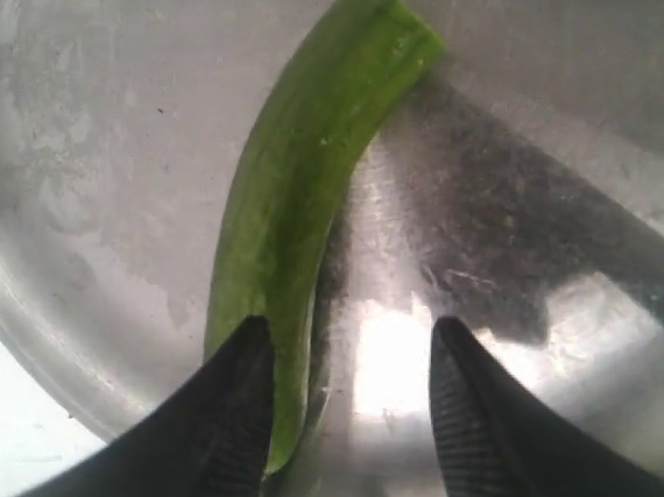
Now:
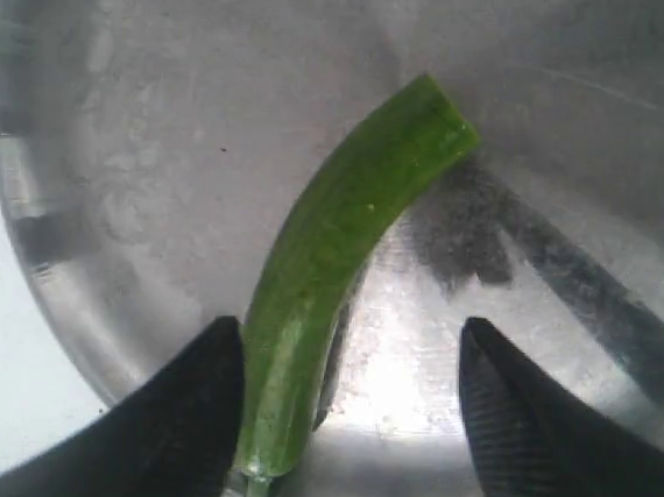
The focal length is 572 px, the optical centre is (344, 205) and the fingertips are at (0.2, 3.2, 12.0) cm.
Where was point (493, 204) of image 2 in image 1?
[477, 125]
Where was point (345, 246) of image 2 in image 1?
[301, 195]
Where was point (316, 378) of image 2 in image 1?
[299, 355]
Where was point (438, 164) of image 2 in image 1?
[396, 79]
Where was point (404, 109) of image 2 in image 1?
[346, 17]
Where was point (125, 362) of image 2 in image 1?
[88, 365]
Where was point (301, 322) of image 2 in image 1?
[265, 292]
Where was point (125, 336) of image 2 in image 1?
[86, 336]
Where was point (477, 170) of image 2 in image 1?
[452, 87]
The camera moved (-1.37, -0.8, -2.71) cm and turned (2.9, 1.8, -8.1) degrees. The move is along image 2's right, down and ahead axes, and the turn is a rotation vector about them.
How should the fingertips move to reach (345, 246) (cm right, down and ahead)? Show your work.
In image 1: (301, 195)
Lens distortion: small
Corrected for the turn = (301, 195) rotated by (-2.9, -1.8, 8.1) degrees = (283, 217)
Disparity in x = 283 - 345 = -62 px
Pixels from centre = 283 - 344 = -61 px
Depth = (focal length * move right - pixels from centre * move ahead) / disparity = (572 * (-1.37) - (-61) * (-2.71)) / (-62) = (-783.64 - 165.31) / (-62) = -948.95 / (-62) = 15.3 cm
Right of the camera = (x - centre x) * depth / focal length = (345 - 344) * 15.3 / 572 = 0.0 cm
Down from the camera = (y - centre y) * depth / focal length = (246 - 205) * 15.3 / 572 = 1.1 cm
From the fingertips = (right, down, depth) - fingertips = (0.0, 1.1, 15.3) - (0.2, 3.2, 12.0) = (-0.2, -2.1, 3.3) cm
Between the fingers? no
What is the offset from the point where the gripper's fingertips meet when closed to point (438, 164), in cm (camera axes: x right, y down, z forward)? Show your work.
In image 1: (396, 79)
Lens distortion: small
Corrected for the turn = (396, 79) rotated by (-2.9, -1.8, 8.1) degrees = (393, 116)
Disparity in y = 116 - 164 = -48 px
Pixels from centre = 116 - 205 = -89 px
Depth = (focal length * move down - pixels from centre * move ahead) / disparity = (572 * (-0.8) - (-89) * (-2.71)) / (-48) = (-457.6 - 241.19) / (-48) = -698.79 / (-48) = 14.6 cm
Right of the camera = (x - centre x) * depth / focal length = (438 - 344) * 14.6 / 572 = 2.4 cm
Down from the camera = (y - centre y) * depth / focal length = (164 - 205) * 14.6 / 572 = -1.0 cm
From the fingertips = (right, down, depth) - fingertips = (2.4, -1.0, 14.6) - (0.2, 3.2, 12.0) = (2.2, -4.2, 2.6) cm
Between the fingers? no
